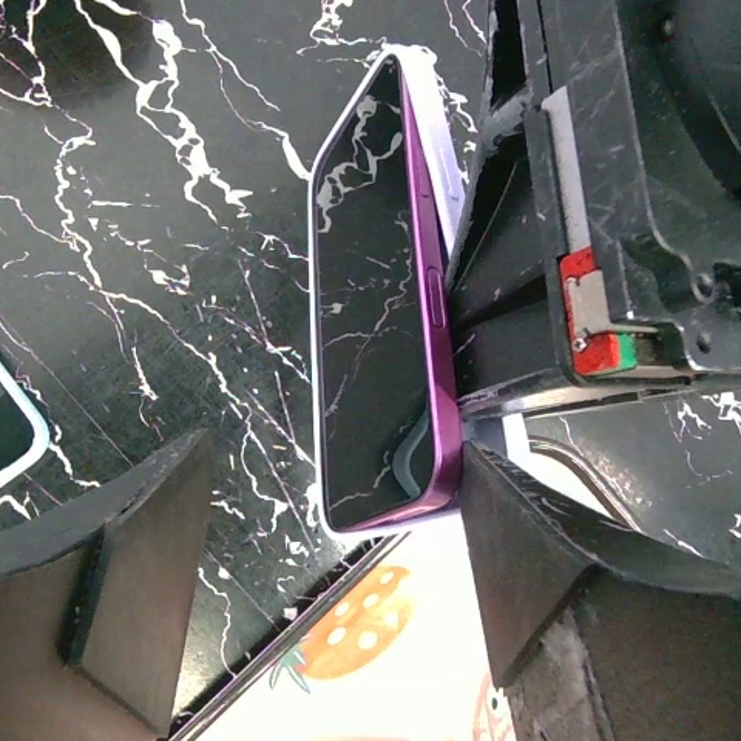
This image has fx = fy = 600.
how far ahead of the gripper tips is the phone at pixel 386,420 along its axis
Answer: 1.4 centimeters
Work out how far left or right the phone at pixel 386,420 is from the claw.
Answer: Right 1.3 centimeters
